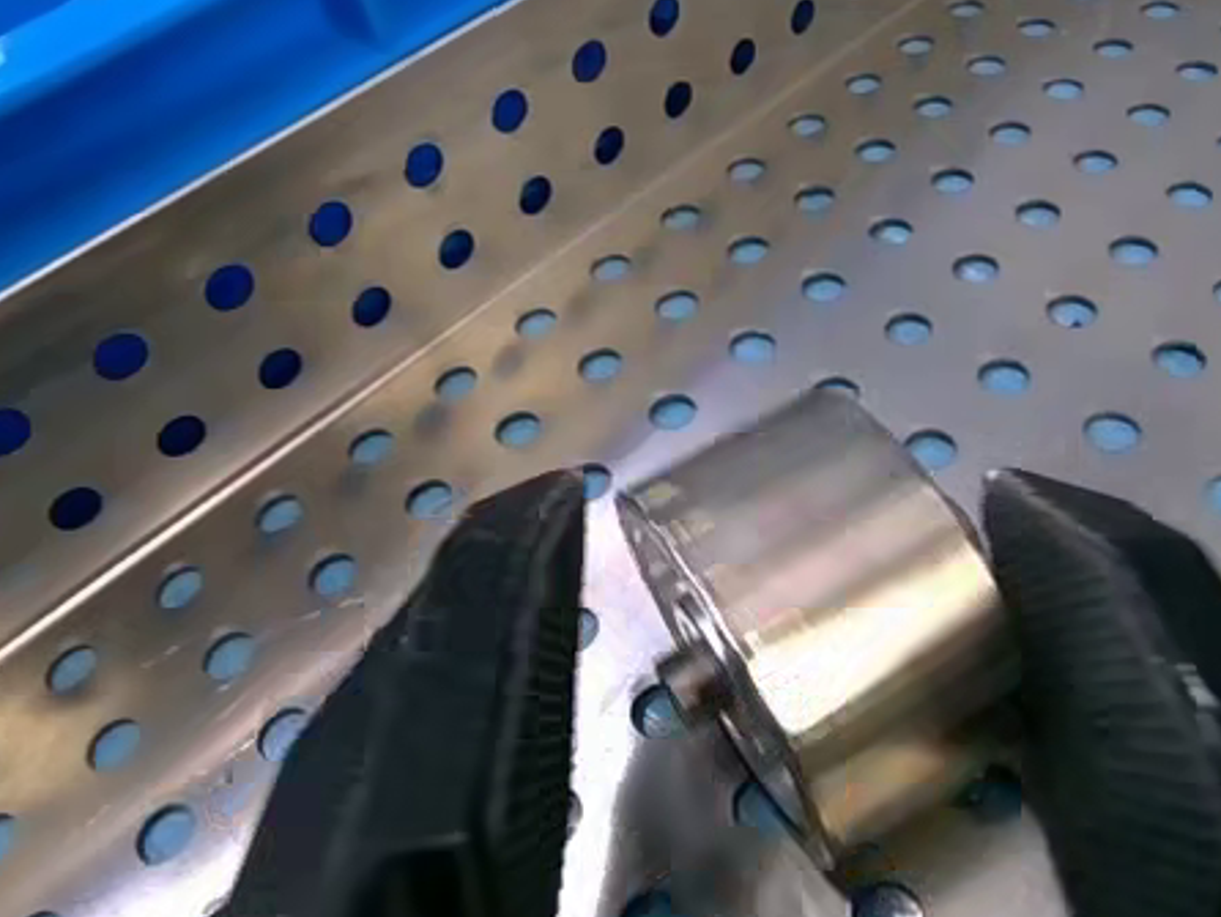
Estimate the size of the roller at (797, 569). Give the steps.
Actual size ≈ 3.8 cm
Opposite edges: (717, 442), (943, 798)
Size in pixels = sqrt((943 - 717)^2 + (798 - 442)^2) = 422 px
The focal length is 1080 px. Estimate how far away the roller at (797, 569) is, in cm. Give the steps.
Depth = focal length * actual size / size in pixels = 1080 * 3.8 / 422 = 9.7 cm
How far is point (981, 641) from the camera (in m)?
0.092
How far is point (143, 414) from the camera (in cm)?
13.4
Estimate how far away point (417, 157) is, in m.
0.144
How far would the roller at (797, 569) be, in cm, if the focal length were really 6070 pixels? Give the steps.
Depth = focal length * actual size / size in pixels = 6070 * 3.8 / 422 = 54.7 cm
